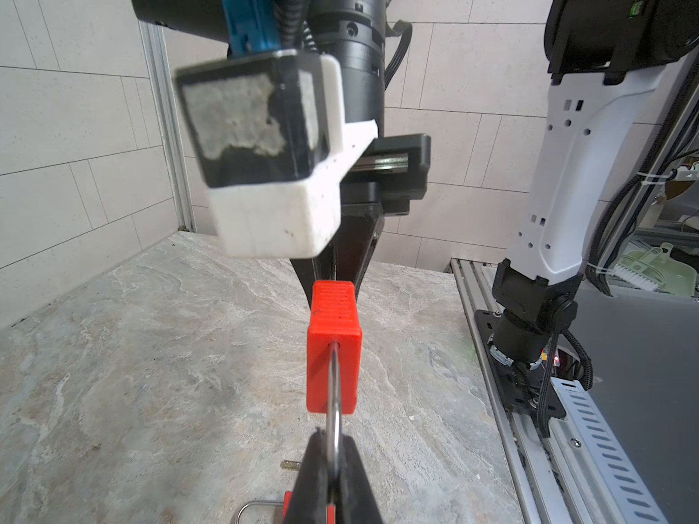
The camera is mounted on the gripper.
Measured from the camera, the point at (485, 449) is 33.8 cm away.
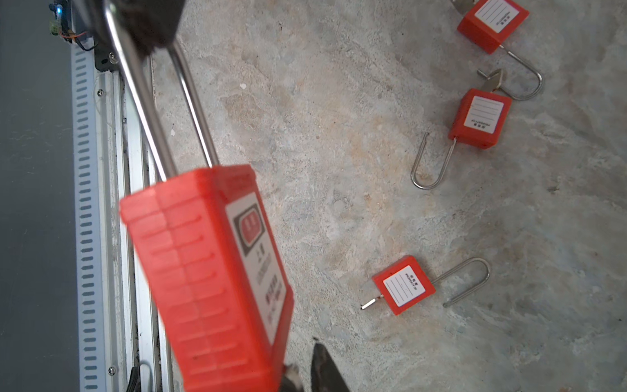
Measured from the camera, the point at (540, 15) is 33.8 cm away.
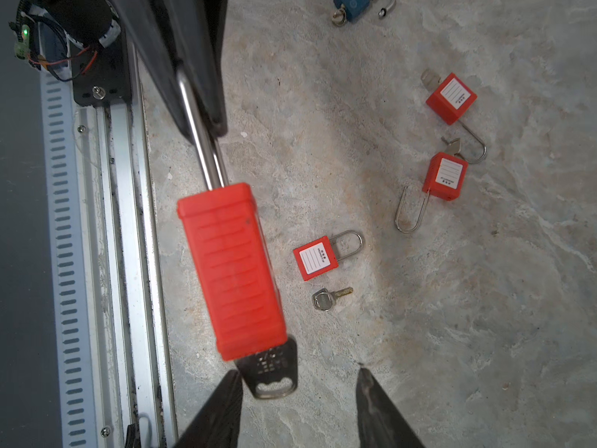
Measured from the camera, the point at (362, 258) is 32.4 cm away.
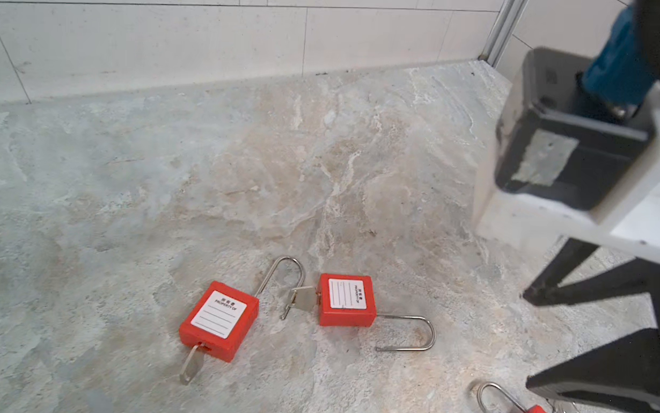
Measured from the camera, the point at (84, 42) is 45.0 cm away.
